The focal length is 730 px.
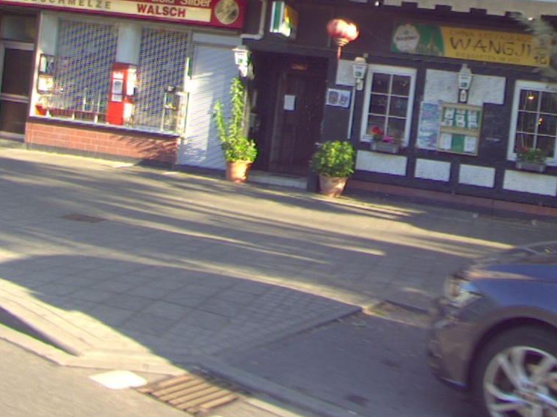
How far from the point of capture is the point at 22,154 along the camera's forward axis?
52.5 feet

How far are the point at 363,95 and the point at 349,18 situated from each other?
1.49 meters

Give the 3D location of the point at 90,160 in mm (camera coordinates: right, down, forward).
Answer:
(-3892, -985, 15866)

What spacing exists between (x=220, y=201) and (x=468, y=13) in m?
5.34

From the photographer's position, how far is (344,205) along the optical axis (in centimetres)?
1302

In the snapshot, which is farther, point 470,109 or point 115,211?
point 470,109

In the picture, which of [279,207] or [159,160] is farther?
[159,160]

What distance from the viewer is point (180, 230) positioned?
30.6 feet

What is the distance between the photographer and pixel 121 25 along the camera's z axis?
1560 centimetres

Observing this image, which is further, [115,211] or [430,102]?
[430,102]

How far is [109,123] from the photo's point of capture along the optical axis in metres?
15.8

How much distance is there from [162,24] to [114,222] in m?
6.68

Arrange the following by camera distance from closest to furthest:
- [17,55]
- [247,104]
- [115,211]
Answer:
1. [115,211]
2. [247,104]
3. [17,55]

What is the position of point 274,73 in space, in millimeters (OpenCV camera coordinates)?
(-70, -2806, 15659)

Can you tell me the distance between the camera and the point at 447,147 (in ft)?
45.1

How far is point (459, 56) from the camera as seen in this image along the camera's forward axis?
13526 millimetres

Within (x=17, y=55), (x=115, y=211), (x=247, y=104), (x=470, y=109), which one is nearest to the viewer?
(x=115, y=211)

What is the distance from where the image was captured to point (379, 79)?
16307 mm

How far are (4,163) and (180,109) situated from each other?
3415mm

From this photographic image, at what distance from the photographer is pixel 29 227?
871 centimetres

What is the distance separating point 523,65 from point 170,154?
732 centimetres

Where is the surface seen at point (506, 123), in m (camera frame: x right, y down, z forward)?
(4.29, -1.53, 13.38)

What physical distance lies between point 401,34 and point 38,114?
7991 mm
